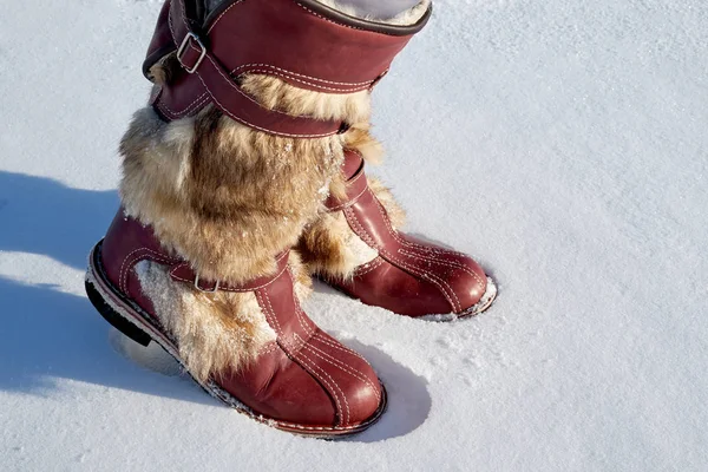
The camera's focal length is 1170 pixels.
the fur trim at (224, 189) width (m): 0.150
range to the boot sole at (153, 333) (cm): 98.1
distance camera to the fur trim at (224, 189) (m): 0.871
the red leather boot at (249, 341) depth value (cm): 96.7
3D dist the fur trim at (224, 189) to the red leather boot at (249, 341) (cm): 15.5
